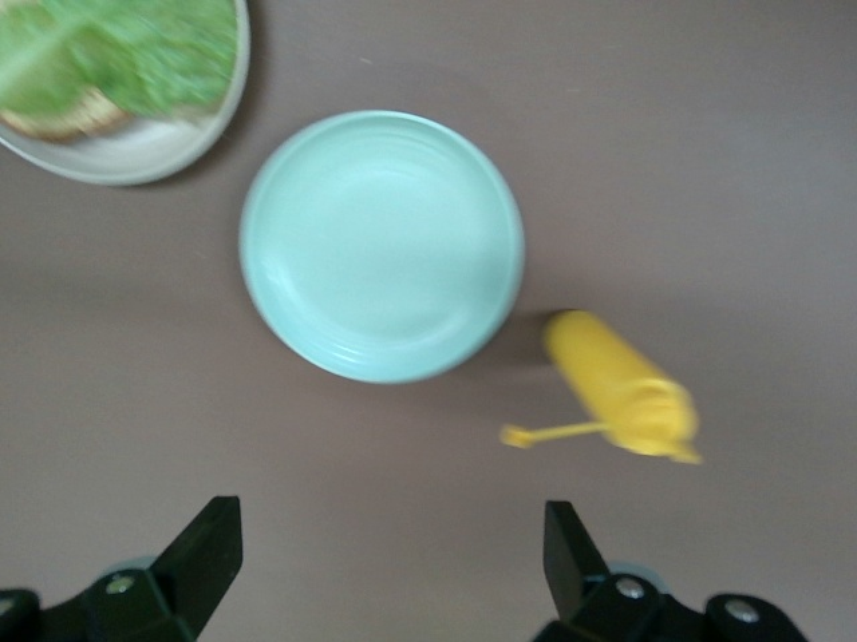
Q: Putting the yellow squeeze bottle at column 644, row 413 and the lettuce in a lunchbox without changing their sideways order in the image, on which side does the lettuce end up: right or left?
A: left
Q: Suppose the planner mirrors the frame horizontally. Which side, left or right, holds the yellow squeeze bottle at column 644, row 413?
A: left
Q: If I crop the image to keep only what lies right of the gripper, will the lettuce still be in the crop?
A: no
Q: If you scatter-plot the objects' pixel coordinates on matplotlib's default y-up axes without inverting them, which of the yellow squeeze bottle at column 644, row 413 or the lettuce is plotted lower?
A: the lettuce
